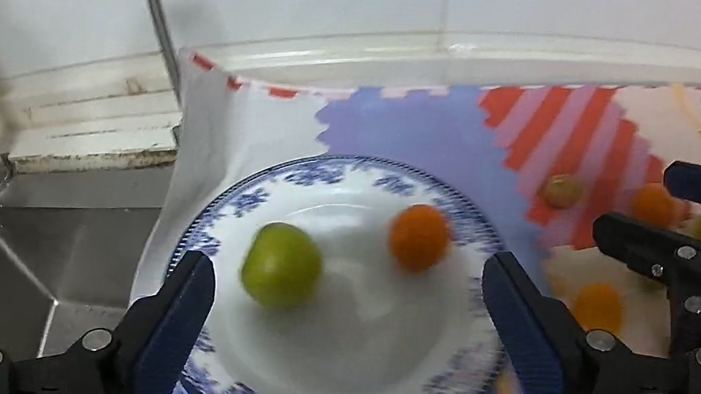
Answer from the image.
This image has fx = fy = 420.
How far is it from the small orange fruit at column 419, row 238 over to the small green fruit at column 283, row 262?
Answer:
8.1 centimeters
What's the actual width across the small green fruit at column 283, row 262?
Answer:
4.2 centimeters
In this image, which is closer: the blue-rimmed plate or the small orange fruit at column 419, row 238?
Answer:
the blue-rimmed plate
How wide does the hand have to open to take the small orange fruit at column 419, row 238?
Answer:
3.9 centimeters
